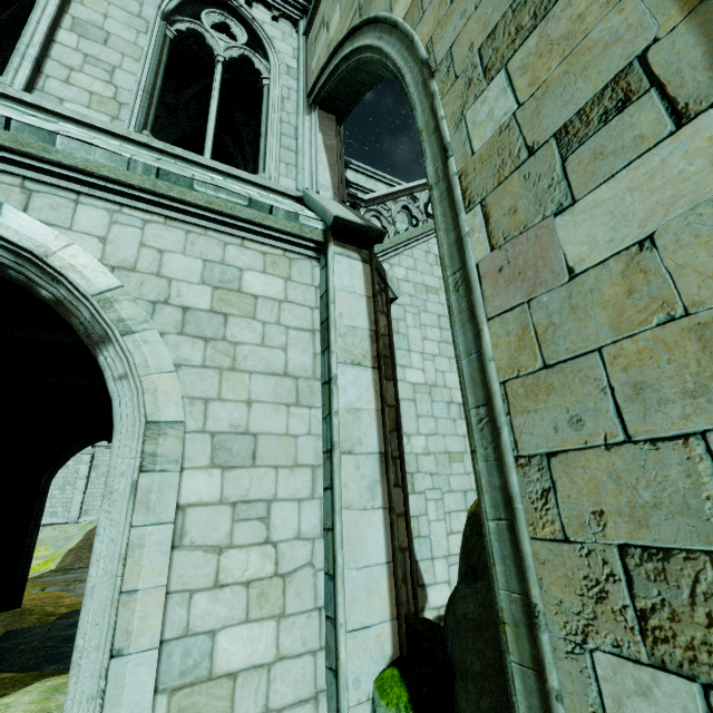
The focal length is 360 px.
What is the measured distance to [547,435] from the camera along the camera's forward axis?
180 centimetres

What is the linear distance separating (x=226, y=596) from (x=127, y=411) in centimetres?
189

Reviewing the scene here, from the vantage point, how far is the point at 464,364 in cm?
241

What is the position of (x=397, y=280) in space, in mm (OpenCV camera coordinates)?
(868, -1630, 7613)

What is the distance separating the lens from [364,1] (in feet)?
15.9

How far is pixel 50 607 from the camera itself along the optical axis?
33.0 ft

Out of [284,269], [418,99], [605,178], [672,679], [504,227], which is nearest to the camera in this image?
[672,679]

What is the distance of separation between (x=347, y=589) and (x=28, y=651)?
868cm

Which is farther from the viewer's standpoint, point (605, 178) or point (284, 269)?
point (284, 269)

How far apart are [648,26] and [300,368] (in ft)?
12.1

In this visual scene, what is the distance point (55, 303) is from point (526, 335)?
4.12 metres

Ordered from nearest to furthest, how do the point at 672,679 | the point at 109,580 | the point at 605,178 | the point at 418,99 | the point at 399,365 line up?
the point at 672,679 → the point at 605,178 → the point at 109,580 → the point at 418,99 → the point at 399,365

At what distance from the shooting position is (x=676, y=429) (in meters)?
1.35

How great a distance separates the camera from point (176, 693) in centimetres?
280

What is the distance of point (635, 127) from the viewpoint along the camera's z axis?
1622 mm

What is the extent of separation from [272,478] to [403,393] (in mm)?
3507

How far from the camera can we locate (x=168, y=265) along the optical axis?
12.8ft

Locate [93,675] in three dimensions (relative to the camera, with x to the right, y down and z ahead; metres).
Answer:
(-1.95, 2.36, 2.63)

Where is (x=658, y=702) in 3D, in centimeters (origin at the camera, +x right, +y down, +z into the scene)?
(110, 126, 130)

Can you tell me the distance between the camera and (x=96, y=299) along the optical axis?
3383 mm

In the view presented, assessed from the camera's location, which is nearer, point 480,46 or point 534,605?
point 534,605

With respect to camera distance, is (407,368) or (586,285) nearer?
(586,285)

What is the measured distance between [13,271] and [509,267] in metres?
4.30
